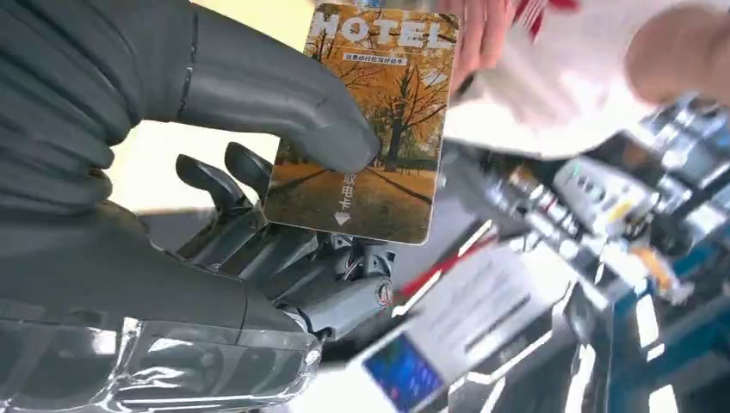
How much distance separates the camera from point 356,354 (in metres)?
1.176

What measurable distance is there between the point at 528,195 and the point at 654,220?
0.556 meters

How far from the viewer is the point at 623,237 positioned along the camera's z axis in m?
1.745

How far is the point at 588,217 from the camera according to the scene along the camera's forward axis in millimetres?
1790

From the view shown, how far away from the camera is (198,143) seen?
50.9 cm

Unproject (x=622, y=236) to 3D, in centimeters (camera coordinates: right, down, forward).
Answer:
(121.4, 12.5, 174.3)

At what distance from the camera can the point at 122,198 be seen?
0.489 metres

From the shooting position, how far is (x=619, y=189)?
5.532ft

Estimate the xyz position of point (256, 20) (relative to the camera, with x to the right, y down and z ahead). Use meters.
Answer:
(-0.128, -0.223, 0.435)

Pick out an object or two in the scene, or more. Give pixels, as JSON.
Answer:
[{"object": "hotel card", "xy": [365, 120]}]

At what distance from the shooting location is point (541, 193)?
1.923 meters

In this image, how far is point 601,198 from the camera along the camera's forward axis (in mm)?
1736
